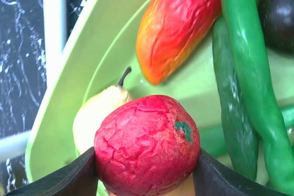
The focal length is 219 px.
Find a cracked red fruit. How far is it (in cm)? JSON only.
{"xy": [147, 146], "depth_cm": 11.5}
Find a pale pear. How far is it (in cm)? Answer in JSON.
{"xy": [92, 113], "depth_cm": 20.5}
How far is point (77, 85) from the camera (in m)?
0.217
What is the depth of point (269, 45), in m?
0.148
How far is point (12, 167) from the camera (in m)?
0.426
